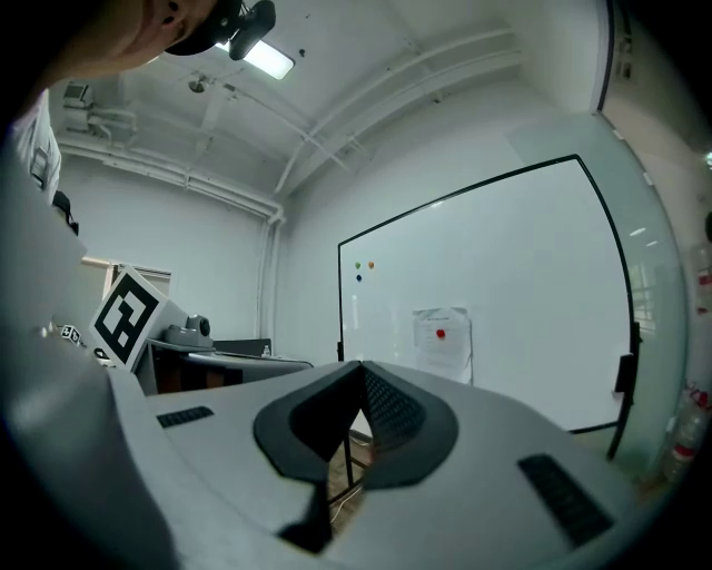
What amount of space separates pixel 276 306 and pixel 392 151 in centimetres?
243.8

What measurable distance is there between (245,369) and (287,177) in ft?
9.549

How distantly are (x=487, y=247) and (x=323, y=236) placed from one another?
177.2 centimetres

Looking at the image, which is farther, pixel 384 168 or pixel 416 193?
pixel 384 168

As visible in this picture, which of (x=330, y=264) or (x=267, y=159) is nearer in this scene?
(x=330, y=264)

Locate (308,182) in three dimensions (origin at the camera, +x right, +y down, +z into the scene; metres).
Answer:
(-0.809, -1.668, 2.482)

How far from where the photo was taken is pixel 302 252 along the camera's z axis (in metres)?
2.213

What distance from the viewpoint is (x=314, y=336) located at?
69.58 inches

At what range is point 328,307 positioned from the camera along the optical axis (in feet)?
5.518

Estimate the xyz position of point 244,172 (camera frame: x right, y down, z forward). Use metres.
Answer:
(-1.646, -1.608, 1.903)

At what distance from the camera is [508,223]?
403 mm

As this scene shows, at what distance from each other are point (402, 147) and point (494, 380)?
1.958m

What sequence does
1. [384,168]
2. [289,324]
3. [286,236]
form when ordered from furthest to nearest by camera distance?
[286,236] > [289,324] > [384,168]

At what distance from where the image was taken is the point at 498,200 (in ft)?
1.382

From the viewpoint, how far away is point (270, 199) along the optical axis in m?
2.099

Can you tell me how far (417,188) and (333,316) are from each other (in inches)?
54.63

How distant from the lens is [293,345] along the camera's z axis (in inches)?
79.71

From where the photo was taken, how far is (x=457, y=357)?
0.481 meters

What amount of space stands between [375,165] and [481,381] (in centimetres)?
198.9

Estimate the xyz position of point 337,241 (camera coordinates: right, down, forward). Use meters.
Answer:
(-0.215, -0.449, 1.769)

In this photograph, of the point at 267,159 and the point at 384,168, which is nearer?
the point at 384,168

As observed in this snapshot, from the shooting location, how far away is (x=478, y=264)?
469 millimetres

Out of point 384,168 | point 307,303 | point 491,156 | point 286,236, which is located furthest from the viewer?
point 286,236
